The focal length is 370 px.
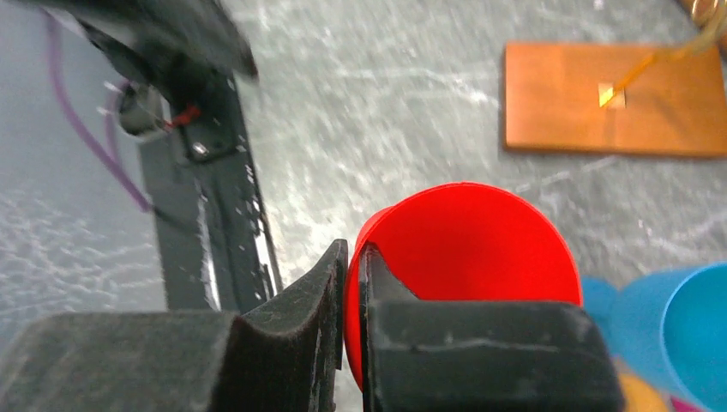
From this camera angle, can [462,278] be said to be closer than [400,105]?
Yes

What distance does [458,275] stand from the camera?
0.537 feet

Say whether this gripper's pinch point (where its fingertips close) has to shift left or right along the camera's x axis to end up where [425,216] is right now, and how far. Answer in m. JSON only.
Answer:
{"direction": "right", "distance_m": 0.028}

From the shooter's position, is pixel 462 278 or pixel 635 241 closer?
pixel 462 278

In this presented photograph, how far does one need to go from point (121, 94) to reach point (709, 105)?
2.109 ft

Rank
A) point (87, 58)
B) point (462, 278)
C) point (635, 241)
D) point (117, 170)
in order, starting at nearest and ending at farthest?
point (462, 278), point (635, 241), point (117, 170), point (87, 58)

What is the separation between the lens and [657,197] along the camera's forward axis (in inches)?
14.34

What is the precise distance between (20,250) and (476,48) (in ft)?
1.856

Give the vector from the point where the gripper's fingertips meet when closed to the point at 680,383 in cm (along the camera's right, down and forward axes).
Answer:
(16.2, 7.1, 3.6)

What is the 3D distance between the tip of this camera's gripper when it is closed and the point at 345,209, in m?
0.244

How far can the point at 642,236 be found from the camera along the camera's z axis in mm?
357

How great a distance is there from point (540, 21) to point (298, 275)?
393mm

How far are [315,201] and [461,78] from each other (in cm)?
21.3

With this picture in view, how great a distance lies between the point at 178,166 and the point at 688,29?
586 mm

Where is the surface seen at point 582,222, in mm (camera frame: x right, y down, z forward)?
(210, 18, 366)

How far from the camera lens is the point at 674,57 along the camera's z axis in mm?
377

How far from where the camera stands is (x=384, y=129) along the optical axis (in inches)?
16.16

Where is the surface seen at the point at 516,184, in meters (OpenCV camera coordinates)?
(0.151, -0.021, 0.382)

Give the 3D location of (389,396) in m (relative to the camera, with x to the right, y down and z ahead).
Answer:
(0.002, 0.015, 0.030)

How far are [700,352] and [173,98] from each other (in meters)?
0.516

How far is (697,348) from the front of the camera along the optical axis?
250 millimetres

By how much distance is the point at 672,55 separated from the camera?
1.239 ft

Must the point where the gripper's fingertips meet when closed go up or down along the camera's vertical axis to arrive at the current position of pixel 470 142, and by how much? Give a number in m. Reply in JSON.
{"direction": "up", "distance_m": 0.085}

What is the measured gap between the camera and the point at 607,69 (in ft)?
1.249

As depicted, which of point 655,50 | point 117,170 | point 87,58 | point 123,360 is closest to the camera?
point 123,360

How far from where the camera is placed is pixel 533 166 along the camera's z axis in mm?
384

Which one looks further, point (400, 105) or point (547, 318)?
point (400, 105)
